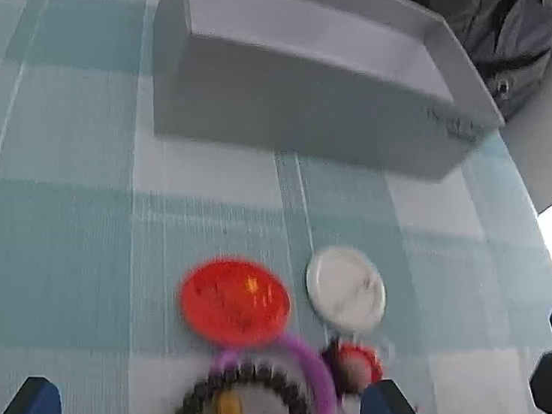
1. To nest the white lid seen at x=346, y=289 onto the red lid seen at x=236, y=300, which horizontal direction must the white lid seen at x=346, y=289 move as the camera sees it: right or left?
left
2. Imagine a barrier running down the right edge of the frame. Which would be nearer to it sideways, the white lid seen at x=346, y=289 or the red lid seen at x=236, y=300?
the white lid
